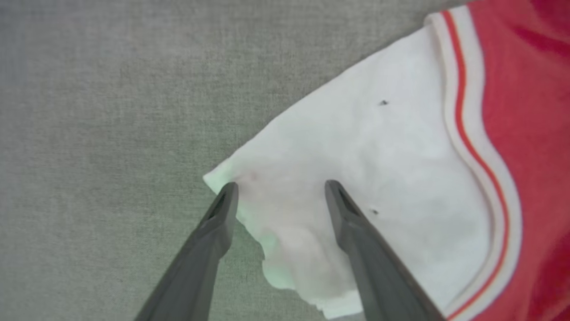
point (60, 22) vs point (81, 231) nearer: Point (60, 22).
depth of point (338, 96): 0.10 meters.
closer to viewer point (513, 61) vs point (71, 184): Point (513, 61).
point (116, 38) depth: 0.10 meters.
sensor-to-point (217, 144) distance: 0.11 meters.
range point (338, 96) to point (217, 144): 0.06 meters.
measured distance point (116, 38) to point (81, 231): 0.11 meters.
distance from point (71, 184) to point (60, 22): 0.08 meters.
